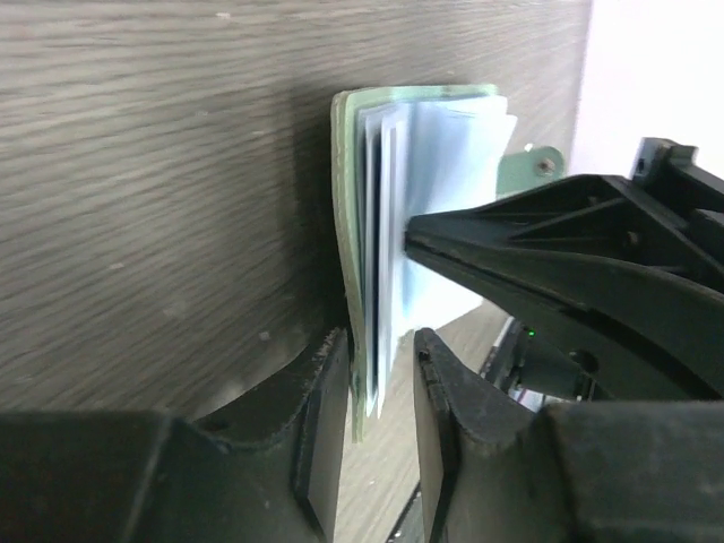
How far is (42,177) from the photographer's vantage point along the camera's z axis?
0.259 ft

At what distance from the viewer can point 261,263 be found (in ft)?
0.425

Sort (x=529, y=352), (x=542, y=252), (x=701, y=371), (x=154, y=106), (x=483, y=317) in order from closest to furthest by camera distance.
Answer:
(x=154, y=106), (x=701, y=371), (x=542, y=252), (x=483, y=317), (x=529, y=352)

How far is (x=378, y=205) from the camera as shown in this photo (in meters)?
0.160

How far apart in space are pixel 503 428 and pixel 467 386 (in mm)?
54

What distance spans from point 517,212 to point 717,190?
0.066 meters

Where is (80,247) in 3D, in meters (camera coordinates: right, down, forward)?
(-0.048, -0.004, 0.086)

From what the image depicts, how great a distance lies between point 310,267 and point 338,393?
0.041m

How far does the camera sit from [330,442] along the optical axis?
109 mm

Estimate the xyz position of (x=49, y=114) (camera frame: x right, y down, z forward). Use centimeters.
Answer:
(-4.9, -2.4, 7.8)

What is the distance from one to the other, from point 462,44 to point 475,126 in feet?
0.135

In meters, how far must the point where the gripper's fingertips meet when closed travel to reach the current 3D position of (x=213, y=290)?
0.054

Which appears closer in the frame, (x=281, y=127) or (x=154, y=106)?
(x=154, y=106)

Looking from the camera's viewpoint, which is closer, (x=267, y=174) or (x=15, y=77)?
(x=15, y=77)

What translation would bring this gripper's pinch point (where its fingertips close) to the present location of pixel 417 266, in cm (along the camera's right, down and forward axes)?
(1.8, -2.1, 5.3)

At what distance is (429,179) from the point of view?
0.197 metres

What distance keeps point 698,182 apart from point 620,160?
1.725ft

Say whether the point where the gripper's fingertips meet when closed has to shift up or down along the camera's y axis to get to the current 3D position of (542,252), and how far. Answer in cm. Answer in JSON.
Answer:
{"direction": "up", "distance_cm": 2.5}

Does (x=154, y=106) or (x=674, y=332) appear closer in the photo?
(x=154, y=106)

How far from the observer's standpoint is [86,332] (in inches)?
3.56

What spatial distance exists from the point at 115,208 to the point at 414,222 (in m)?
0.117

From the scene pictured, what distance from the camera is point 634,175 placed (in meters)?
0.181

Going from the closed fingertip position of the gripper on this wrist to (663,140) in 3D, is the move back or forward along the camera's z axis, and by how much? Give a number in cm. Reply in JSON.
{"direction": "forward", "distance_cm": 2.1}

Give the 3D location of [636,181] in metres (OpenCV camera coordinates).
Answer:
(0.104, -0.034, 0.180)

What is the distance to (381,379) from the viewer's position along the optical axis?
0.627 ft

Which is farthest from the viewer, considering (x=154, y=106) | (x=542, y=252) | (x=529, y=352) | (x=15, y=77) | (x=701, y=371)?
(x=529, y=352)

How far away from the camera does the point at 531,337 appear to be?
1.501 ft
